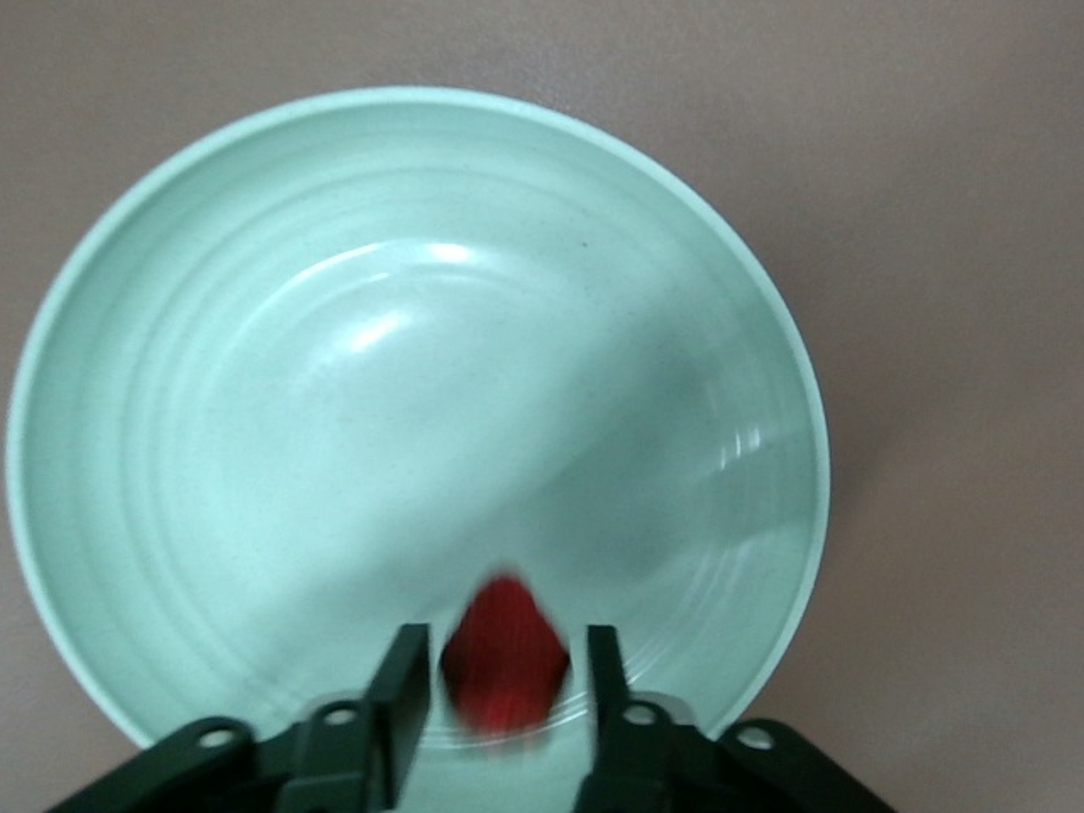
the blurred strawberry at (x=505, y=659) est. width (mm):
28
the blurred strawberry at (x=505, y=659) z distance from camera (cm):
15
